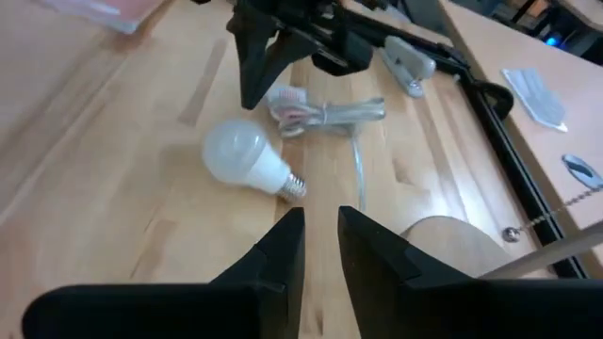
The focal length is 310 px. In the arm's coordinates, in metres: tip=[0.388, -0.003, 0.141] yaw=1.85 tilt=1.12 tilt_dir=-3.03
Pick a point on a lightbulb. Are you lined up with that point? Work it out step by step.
Lightbulb: at (243, 163)
Spot straight below the gripper: (245, 326)
Error right in the image: about -0.024 m
Error up in the image: about 0.113 m
Image right, in the arm's axes = (cos(yaw), sin(yaw)) = (cos(1.85), sin(1.85)) = (-0.276, 0.961)
Image up, in the arm's axes = (-sin(yaw), cos(yaw)) = (-0.961, -0.276)
Move = error right * image right + error up * image up = -0.024 * (-0.276, 0.961) + 0.113 * (-0.961, -0.276) = (-0.102, -0.054) m
Target = tip + move = (0.388, -0.003) + (-0.102, -0.054) = (0.286, -0.057) m
Length of the move = sqrt((-0.102)^2 + (-0.054)^2) = 0.115 m
Lined up (within 0.02 m)? 0.115 >= 0.02, so no
